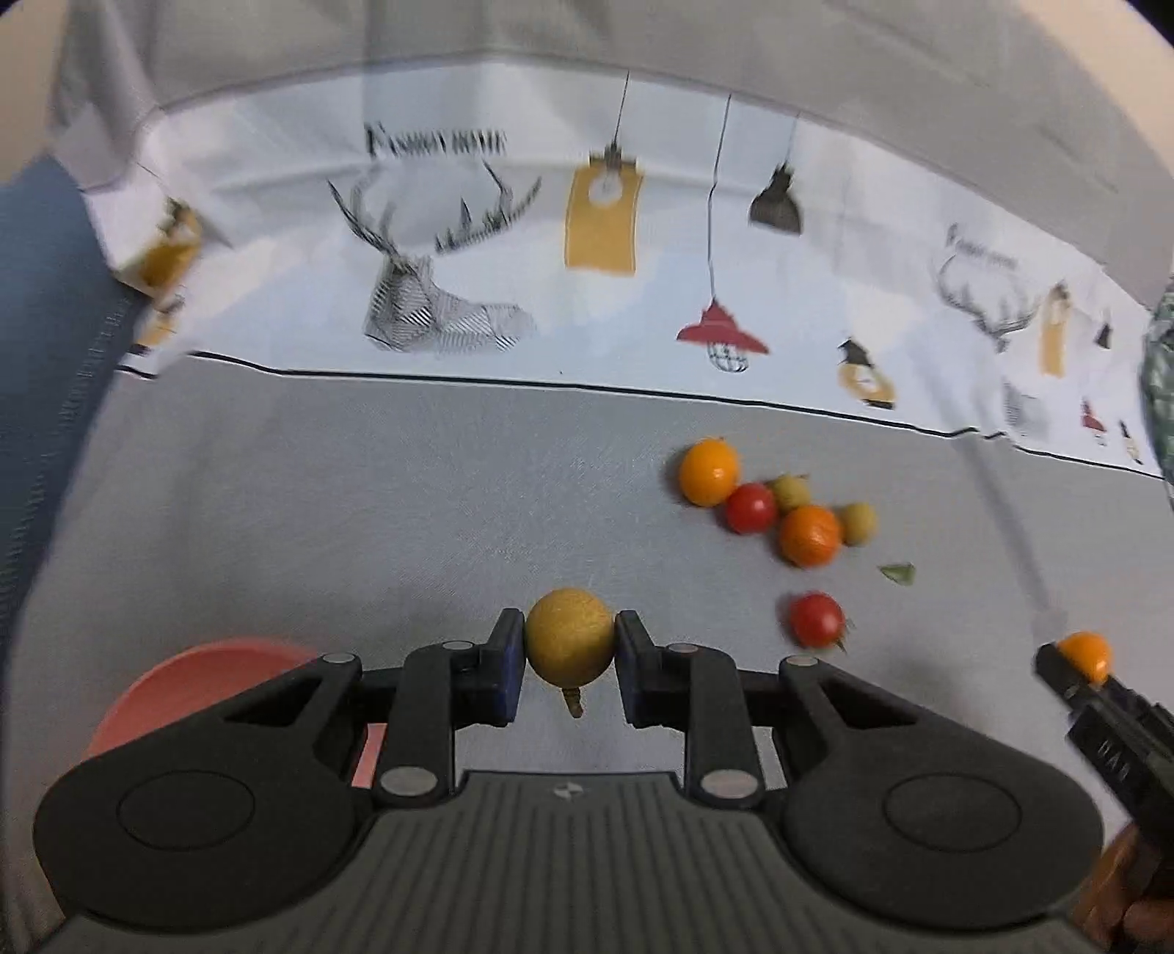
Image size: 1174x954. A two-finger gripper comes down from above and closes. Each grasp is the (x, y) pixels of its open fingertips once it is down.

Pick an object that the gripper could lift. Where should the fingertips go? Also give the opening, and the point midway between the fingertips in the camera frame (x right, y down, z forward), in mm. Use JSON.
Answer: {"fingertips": [[775, 578], [809, 474]], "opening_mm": 88, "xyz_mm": [140, 20, 326]}

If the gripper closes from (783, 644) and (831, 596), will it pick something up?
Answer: Yes

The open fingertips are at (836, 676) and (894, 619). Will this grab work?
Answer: No

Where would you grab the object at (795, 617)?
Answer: [[773, 652], [847, 601]]

